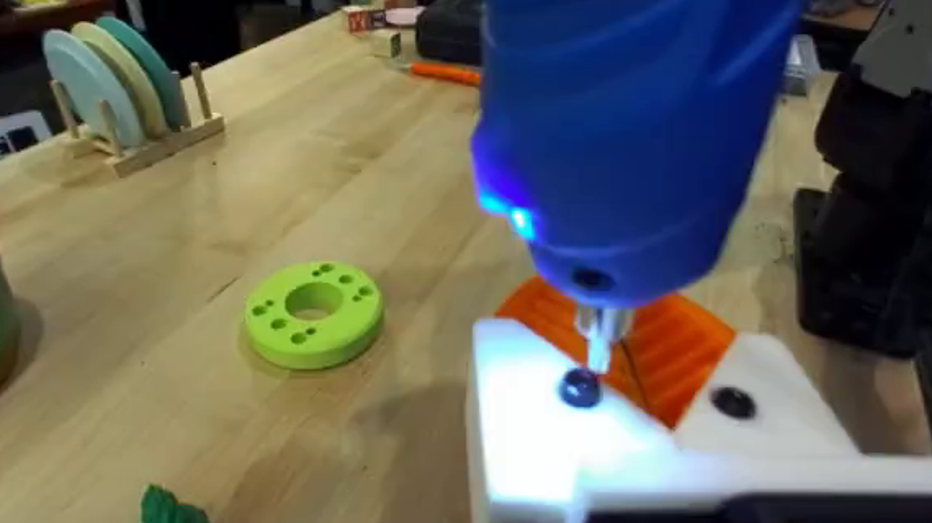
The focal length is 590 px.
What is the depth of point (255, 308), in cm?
38.6
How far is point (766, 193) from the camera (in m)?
0.558
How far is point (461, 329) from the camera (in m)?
0.402
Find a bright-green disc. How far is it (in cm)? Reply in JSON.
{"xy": [313, 312], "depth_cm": 40.7}
